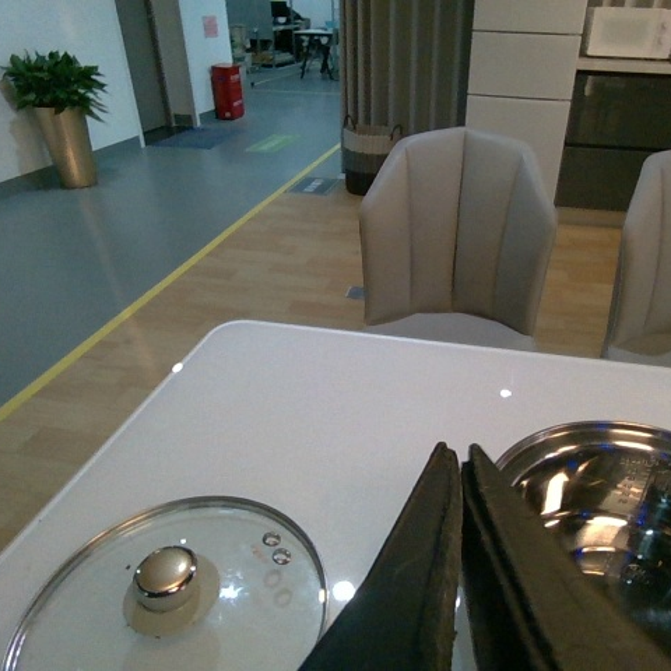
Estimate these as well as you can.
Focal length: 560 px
Do we move right or left to line up with the lid near (206, 580)?
Answer: Left
Which vertical way does the arm shift, in its camera's picture, to aim straight at the lid near (206, 580)?
Answer: Down
Report the depth value at the lid near (206, 580). I need it in cm. A rough figure will do.
Answer: About 43 cm
